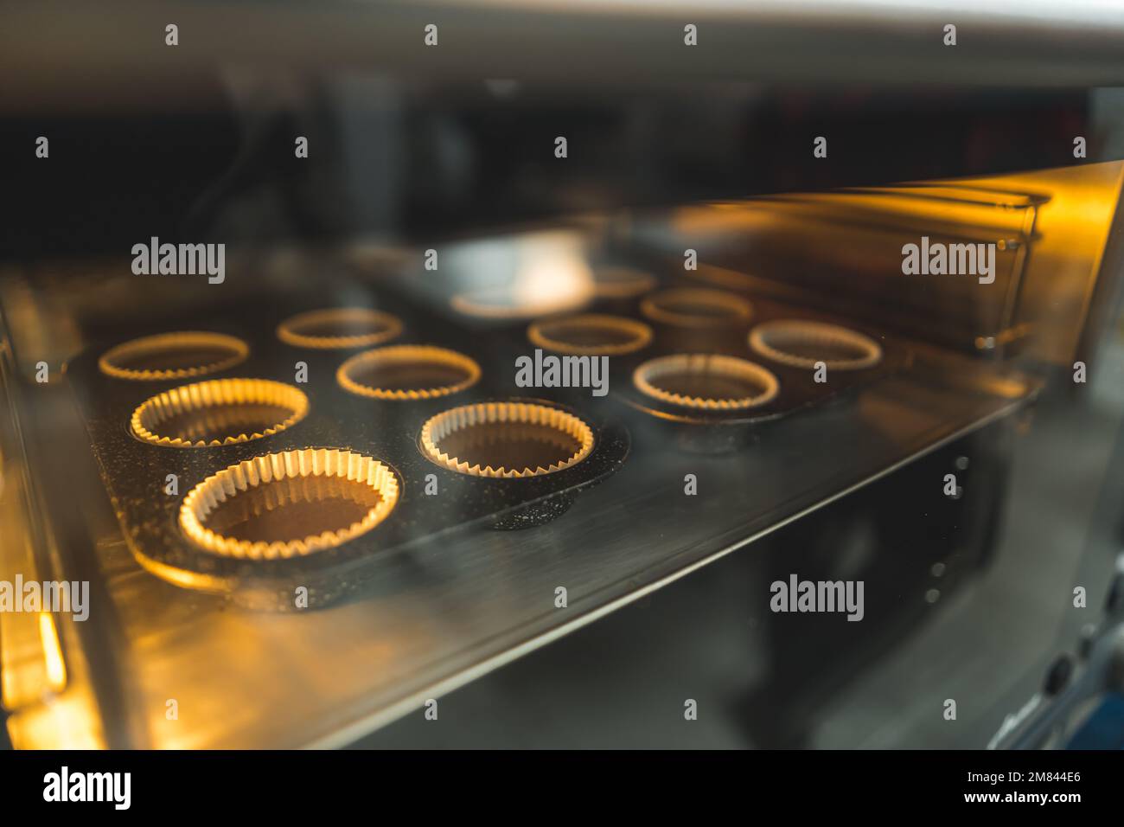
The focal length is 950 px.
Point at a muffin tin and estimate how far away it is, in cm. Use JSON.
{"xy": [418, 423], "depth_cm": 32.8}
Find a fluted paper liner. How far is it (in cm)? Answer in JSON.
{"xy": [285, 471], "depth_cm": 30.6}
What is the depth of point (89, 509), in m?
0.29
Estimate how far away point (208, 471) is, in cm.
29.1
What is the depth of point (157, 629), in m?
0.24
